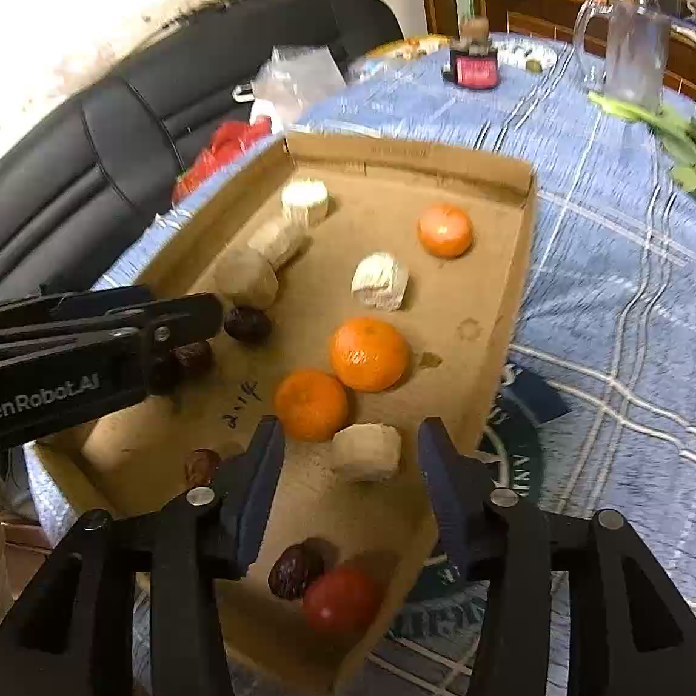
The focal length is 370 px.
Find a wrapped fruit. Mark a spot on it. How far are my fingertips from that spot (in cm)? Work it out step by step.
Where the fingertips would meet: pixel (351, 430), depth: about 12.9 cm
Wrapped fruit: pixel (367, 451), depth: about 14.2 cm
Ahead = object depth - fingertip depth = 14.2 - 12.9 = 1.3 cm
Right of the fingertips: about 0.6 cm
Down from the fingertips: about 1.3 cm
Total distance = sqrt(ahead^2 + right^2 + down^2) = sqrt(1.3^2 + 0.6^2 + 1.3^2) = 1.9 cm
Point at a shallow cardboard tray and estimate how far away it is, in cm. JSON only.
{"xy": [512, 298], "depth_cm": 17.0}
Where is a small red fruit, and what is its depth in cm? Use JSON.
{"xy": [341, 599], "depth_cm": 11.1}
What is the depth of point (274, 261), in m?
0.216
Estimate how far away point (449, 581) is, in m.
0.128
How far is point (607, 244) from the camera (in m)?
0.206
